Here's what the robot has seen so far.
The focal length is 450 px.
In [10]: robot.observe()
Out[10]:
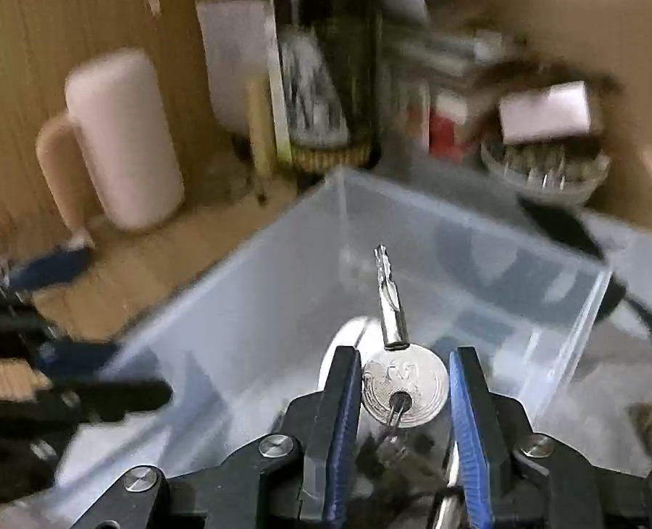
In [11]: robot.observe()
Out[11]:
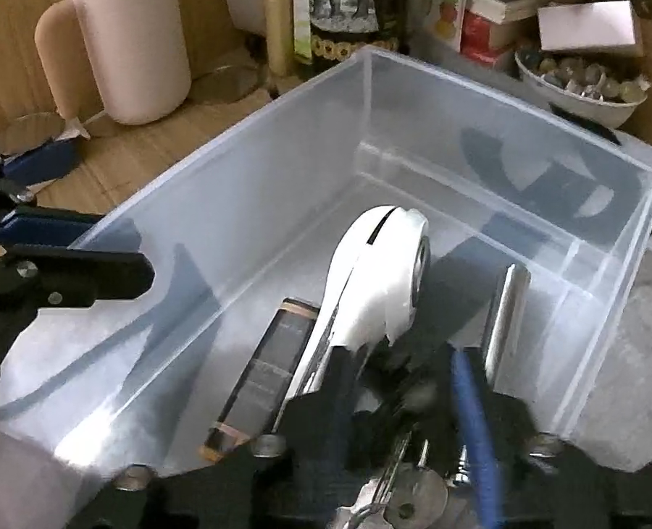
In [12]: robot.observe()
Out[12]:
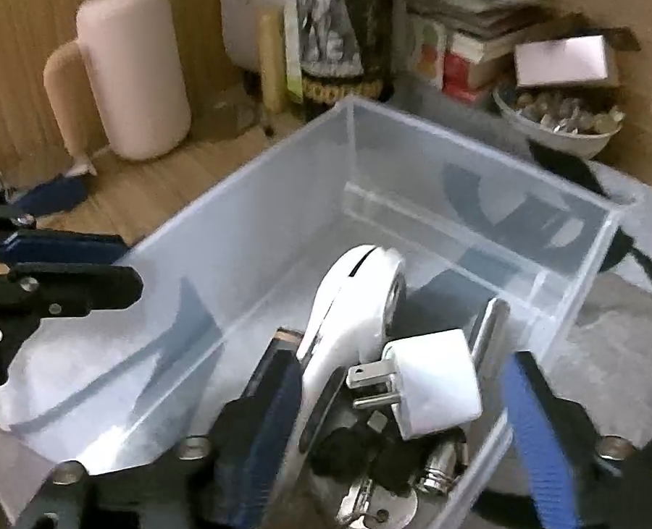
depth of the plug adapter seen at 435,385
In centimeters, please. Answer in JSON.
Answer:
{"answer_cm": 15.7}
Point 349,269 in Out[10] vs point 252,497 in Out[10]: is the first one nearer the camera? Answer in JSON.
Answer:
{"answer": false}
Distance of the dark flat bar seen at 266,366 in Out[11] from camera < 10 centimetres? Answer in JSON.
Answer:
{"answer": false}
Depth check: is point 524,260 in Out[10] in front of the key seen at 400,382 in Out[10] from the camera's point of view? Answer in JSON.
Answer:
{"answer": false}
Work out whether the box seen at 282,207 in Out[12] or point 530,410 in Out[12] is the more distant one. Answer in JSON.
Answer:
{"answer": "box seen at 282,207 in Out[12]"}
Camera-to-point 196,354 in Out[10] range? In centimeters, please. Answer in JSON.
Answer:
{"answer_cm": 21.5}
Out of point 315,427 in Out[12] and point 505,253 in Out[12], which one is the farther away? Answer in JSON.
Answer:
{"answer": "point 505,253 in Out[12]"}
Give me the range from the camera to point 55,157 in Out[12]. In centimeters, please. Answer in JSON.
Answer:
{"answer_cm": 34.5}
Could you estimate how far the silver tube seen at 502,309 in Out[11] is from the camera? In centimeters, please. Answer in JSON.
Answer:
{"answer_cm": 18.2}
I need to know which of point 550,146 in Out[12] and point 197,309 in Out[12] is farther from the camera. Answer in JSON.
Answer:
{"answer": "point 550,146 in Out[12]"}
